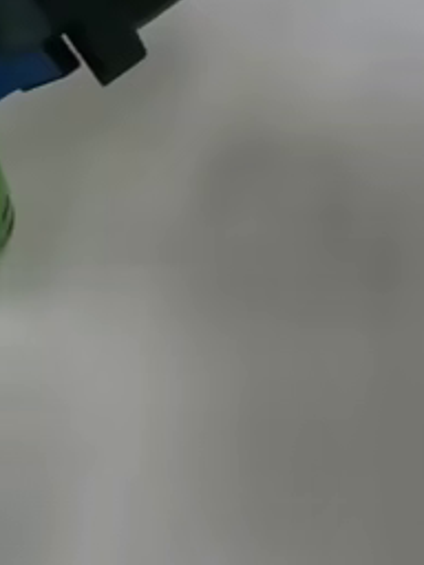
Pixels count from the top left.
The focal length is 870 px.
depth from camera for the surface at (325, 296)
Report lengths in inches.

17.9 in

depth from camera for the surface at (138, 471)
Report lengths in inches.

16.3 in

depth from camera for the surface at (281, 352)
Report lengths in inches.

17.4 in

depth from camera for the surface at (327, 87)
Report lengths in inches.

20.8 in

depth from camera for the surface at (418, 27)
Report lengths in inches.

21.8 in

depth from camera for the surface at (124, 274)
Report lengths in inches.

18.3 in

